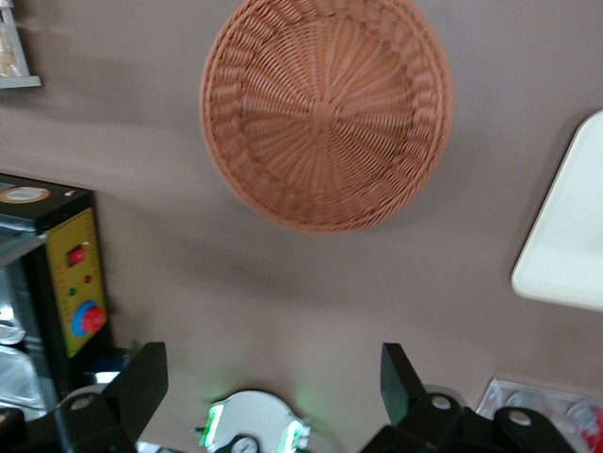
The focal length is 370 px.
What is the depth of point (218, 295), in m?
0.628
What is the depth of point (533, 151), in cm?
45.7
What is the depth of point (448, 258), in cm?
53.6
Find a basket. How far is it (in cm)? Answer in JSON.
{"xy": [325, 108], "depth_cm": 45.8}
